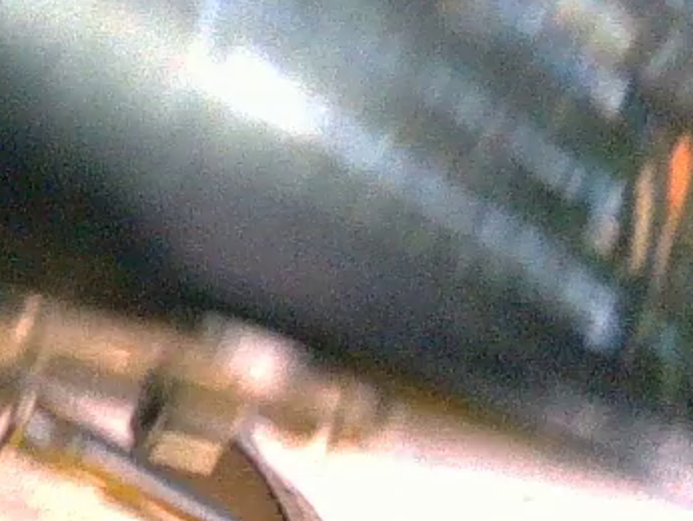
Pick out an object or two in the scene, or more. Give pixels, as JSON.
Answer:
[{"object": "painted tin", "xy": [435, 163]}]

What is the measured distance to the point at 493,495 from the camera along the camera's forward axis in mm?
172

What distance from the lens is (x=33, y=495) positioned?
4.05 inches

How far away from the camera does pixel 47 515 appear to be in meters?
0.10

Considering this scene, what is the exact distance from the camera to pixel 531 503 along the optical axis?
180 mm
